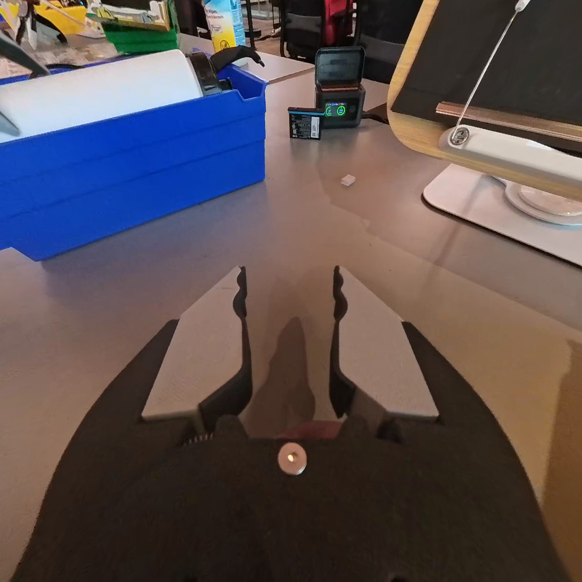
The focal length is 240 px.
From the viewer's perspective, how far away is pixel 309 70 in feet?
2.02

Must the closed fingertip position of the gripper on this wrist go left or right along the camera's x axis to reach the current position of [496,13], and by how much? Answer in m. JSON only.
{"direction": "right", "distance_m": 0.140}

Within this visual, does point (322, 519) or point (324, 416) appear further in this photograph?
point (324, 416)

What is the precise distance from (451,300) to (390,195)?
0.15 metres

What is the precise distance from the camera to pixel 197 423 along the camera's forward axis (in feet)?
0.20

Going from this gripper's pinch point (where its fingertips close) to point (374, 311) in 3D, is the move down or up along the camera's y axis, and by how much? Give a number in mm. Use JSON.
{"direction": "down", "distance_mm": 23}

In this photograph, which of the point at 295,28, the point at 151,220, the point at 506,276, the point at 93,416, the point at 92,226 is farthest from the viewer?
the point at 295,28

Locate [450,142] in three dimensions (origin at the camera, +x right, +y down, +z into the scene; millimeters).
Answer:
(119, -111, 183)

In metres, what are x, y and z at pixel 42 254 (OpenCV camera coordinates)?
(-0.243, -0.036, 0.239)

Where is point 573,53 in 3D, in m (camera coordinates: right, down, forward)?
(0.175, -0.147, 0.152)

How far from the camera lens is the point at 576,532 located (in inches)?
4.81

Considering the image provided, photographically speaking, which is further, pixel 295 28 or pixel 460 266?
pixel 295 28

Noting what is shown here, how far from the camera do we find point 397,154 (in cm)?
35.5

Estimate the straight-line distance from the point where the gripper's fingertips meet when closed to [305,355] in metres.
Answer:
0.07

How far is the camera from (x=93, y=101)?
20.0 centimetres

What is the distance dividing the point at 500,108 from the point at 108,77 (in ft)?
1.00

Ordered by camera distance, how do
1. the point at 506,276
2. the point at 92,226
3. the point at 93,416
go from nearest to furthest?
the point at 93,416 → the point at 506,276 → the point at 92,226

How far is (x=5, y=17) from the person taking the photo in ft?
3.51

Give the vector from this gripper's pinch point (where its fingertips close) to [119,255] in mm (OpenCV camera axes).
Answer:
(-175, -22, 98)

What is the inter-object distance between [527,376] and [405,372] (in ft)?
0.54

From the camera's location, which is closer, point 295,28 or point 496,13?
point 496,13

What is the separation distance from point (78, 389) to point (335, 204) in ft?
0.95

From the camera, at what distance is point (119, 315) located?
207mm

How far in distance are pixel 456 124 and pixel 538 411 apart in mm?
201

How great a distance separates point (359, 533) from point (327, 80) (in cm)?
52.7

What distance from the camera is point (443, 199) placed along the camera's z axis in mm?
281

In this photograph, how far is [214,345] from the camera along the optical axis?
0.08m
